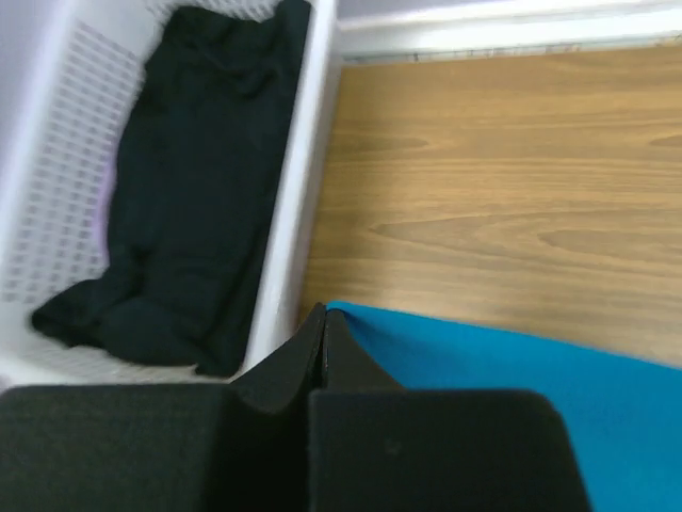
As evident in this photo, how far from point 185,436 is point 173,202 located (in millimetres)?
330

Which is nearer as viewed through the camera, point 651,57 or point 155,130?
point 651,57

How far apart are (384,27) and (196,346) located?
0.987 ft

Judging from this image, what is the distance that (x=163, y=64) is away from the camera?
36.6cm

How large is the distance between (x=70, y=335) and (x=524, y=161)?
378mm

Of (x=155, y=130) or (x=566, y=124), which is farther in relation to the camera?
(x=155, y=130)

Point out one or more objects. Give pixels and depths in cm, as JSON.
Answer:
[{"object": "white basket", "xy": [304, 181], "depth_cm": 24.1}]

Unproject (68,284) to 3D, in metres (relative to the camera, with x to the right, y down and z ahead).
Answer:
(-0.243, 0.020, 0.364)

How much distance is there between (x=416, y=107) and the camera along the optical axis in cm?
33.2

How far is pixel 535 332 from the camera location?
276mm

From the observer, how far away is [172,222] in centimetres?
32.7

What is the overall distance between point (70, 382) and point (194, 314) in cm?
9.3

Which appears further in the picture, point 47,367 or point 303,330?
point 47,367

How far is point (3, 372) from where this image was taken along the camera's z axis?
0.989ft

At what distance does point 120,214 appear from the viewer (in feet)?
1.137

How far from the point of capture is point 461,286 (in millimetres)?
298

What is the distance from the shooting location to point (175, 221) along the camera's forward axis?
1.069 feet

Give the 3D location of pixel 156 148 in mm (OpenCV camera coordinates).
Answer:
(-159, -96, 351)
